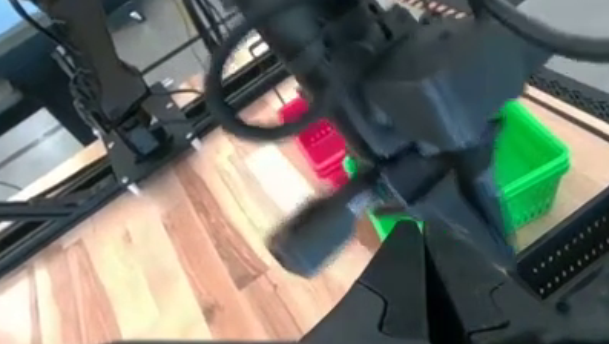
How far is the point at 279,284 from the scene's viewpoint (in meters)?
0.529

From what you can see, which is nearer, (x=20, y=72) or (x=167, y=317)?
(x=167, y=317)

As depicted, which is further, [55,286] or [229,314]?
[55,286]

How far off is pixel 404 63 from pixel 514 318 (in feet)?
0.512

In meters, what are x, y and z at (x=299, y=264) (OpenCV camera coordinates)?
(-0.001, 0.041, 0.222)

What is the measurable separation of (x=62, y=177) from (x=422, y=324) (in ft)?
2.891

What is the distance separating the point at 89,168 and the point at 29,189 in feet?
0.397

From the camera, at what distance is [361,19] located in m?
0.224

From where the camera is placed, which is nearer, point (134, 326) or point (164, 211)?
point (134, 326)

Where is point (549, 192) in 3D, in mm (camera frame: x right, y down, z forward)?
(214, 18, 411)

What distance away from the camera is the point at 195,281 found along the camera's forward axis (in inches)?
22.97

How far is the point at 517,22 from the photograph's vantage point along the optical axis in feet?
0.602

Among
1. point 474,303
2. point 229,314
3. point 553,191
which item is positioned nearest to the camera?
point 474,303

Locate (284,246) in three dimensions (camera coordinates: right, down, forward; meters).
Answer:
(-0.008, 0.032, 0.222)

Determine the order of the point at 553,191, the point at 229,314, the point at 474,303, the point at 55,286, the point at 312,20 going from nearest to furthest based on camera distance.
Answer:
the point at 474,303 → the point at 312,20 → the point at 553,191 → the point at 229,314 → the point at 55,286

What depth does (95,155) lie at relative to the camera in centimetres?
85.1

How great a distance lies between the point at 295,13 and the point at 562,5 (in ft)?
6.975

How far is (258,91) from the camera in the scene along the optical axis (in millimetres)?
773

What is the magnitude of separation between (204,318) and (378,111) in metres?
0.393

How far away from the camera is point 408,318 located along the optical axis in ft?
0.209

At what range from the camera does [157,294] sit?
1.950 ft

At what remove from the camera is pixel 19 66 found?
1013mm

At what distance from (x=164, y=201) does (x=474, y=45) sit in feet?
1.916
